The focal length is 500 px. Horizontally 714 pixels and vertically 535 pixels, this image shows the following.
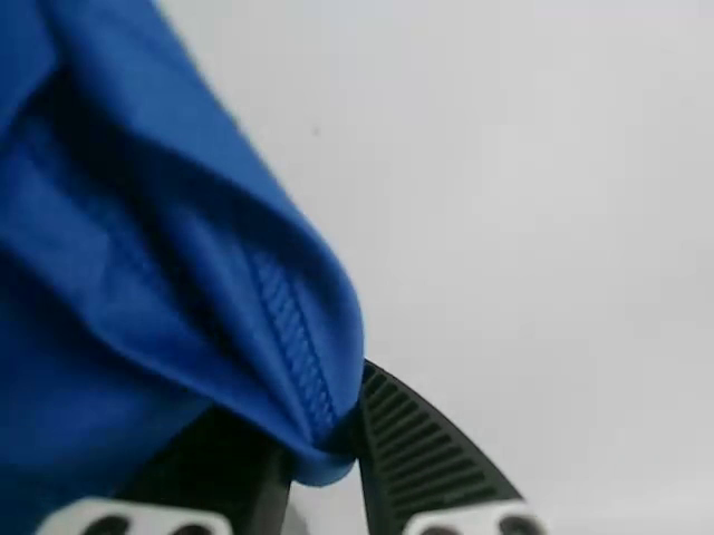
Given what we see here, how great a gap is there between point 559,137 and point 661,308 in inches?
5.95

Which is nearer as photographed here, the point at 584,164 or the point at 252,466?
the point at 252,466

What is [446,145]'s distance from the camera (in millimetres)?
287

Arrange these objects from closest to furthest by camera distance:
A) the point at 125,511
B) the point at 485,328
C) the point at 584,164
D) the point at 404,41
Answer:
1. the point at 125,511
2. the point at 404,41
3. the point at 584,164
4. the point at 485,328

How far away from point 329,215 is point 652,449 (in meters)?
0.337

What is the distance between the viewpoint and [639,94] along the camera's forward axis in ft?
0.878

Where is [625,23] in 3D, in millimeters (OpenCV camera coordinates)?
(128, -122, 251)

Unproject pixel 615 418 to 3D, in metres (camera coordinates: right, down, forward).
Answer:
(0.198, 0.121, 0.405)

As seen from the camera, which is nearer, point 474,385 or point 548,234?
point 548,234

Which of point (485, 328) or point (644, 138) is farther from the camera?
point (485, 328)

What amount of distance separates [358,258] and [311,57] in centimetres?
12.9

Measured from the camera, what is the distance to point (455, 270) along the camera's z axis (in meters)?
0.337

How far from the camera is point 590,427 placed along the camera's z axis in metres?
0.413

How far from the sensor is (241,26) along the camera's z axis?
0.861ft

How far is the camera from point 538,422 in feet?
1.367

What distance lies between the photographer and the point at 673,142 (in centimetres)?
28.2

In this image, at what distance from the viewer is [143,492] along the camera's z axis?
7.8 centimetres

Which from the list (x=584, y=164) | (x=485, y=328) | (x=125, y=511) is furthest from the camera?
(x=485, y=328)

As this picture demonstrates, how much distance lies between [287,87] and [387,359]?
21.2cm

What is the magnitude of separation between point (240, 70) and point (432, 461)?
248 millimetres

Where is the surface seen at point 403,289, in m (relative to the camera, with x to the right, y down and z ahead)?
(0.024, 0.015, 0.350)

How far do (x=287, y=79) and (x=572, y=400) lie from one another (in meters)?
0.317

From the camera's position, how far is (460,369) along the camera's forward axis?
0.391m
